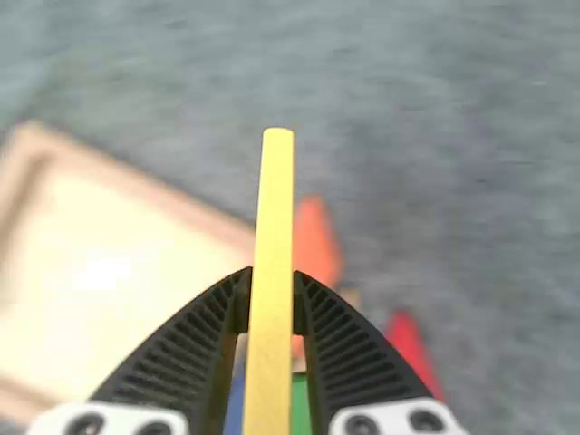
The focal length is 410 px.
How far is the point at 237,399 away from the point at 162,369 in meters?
0.119

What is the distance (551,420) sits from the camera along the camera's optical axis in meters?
0.210

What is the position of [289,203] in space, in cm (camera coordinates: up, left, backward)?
(0.3, -0.1, -11.7)

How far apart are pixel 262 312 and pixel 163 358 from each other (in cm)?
2.7

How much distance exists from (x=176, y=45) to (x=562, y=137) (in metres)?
0.198

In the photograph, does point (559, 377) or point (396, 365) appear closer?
point (396, 365)

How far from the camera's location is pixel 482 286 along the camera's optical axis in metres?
0.208

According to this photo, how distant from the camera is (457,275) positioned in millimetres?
207

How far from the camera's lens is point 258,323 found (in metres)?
0.103

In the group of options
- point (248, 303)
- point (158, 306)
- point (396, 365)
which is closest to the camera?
point (396, 365)

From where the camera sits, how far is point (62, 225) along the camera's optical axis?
0.190 meters

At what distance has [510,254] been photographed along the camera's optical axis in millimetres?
210

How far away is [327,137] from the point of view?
0.201 metres

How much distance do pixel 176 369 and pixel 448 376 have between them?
16.7cm

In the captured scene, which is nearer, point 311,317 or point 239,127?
point 311,317

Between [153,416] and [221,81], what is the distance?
0.159 m

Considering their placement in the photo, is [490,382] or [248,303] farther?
[490,382]

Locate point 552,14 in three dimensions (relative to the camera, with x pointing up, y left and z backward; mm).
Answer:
(102, -137, -211)

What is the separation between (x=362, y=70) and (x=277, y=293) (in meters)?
0.138

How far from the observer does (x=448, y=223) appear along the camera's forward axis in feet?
0.680

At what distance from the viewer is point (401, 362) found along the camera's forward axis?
0.088 m

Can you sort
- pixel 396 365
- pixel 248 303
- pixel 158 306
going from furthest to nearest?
1. pixel 158 306
2. pixel 248 303
3. pixel 396 365

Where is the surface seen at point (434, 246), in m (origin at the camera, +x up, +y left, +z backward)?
(-0.017, -0.074, -0.206)
